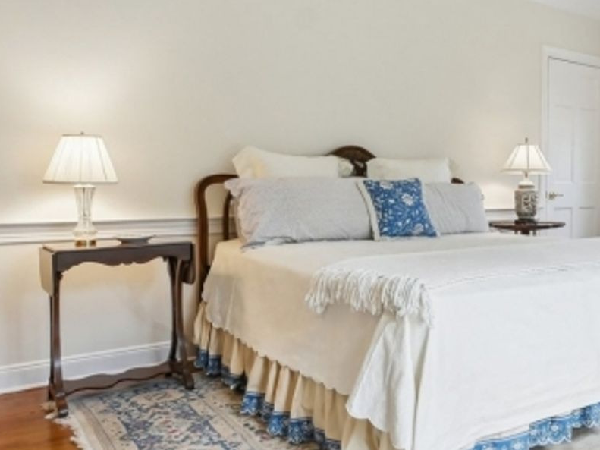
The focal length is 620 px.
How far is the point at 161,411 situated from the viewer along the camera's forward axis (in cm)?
303

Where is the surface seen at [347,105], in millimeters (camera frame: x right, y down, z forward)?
(343, -798, 4121)

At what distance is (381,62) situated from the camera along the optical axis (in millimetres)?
4228

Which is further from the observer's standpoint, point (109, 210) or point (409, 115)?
point (409, 115)

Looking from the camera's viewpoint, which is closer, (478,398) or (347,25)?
(478,398)

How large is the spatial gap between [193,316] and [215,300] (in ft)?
1.24

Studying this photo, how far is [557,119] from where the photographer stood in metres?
5.03

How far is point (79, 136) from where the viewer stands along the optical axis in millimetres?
3265

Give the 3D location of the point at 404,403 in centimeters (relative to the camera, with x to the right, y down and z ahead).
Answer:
(33, 54, 191)

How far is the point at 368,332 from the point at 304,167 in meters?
1.76

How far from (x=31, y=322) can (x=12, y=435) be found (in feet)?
2.36

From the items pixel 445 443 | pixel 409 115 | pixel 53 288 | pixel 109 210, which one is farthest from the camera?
pixel 409 115

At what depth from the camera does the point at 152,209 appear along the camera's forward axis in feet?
12.0

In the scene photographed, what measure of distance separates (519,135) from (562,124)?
555 mm

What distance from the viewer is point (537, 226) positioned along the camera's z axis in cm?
433

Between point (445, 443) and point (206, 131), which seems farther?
point (206, 131)

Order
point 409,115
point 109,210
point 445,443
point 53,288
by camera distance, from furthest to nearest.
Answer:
point 409,115 > point 109,210 > point 53,288 > point 445,443

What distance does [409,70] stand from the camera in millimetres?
4340

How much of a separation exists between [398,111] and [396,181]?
0.98m

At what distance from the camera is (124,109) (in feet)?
11.7

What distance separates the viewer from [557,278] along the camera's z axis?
2.21 metres

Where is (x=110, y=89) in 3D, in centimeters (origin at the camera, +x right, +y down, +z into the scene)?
(-92, -72, 354)

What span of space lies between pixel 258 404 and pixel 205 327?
78cm
